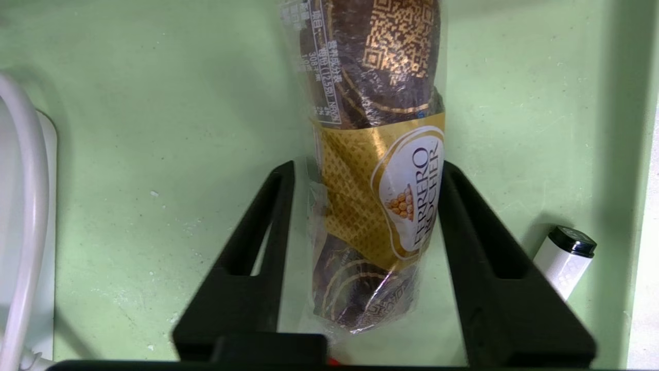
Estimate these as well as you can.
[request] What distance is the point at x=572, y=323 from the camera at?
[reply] 7.0 cm
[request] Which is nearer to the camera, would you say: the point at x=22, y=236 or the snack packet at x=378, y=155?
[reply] the snack packet at x=378, y=155
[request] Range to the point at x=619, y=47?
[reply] 10.3 cm
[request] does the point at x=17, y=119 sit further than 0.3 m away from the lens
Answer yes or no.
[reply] no
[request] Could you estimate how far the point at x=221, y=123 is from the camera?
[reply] 12.6 cm
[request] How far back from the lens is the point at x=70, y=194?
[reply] 14.5 cm
